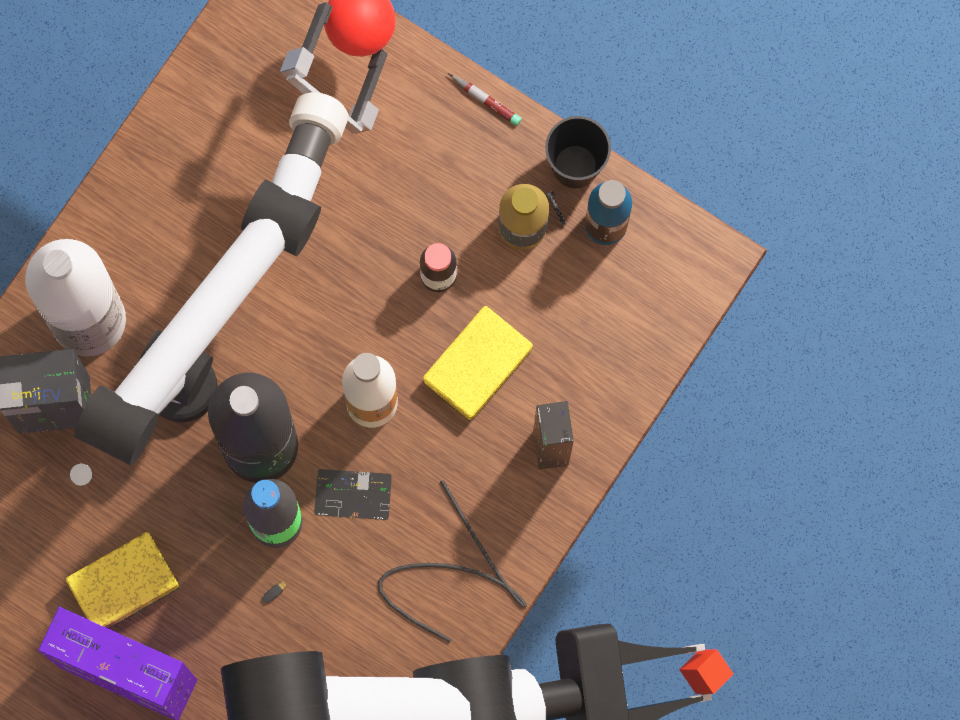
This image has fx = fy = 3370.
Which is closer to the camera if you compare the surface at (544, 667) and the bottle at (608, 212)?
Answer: bottle at (608, 212)
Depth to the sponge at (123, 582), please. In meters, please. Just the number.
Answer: 3.84
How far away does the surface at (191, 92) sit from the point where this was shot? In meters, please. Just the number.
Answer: 3.99
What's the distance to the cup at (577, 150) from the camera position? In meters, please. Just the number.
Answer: 3.97
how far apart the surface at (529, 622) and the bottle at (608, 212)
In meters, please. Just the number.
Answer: 0.86
